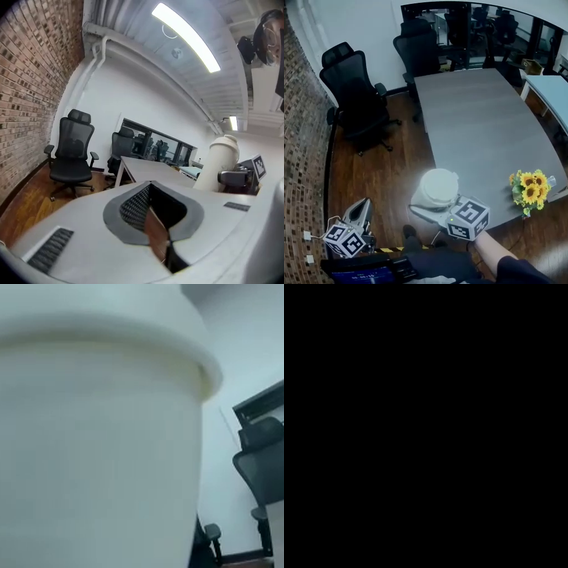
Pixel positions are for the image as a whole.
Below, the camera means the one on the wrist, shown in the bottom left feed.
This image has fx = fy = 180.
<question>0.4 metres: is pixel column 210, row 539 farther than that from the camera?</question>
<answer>Yes</answer>
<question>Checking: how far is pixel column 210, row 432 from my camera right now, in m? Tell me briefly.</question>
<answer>1.75 metres or so.</answer>
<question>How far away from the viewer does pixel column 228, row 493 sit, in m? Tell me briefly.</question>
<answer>1.64 metres, roughly.</answer>
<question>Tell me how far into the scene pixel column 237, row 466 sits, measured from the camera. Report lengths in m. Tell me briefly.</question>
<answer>I'd estimate 1.34 metres.</answer>
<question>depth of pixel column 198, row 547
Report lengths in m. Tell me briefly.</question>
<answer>It's 1.24 metres away.</answer>
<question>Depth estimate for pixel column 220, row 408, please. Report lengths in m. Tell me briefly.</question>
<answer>1.73 metres.</answer>
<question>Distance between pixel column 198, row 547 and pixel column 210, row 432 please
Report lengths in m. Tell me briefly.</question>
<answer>About 0.98 metres, straight-line.</answer>
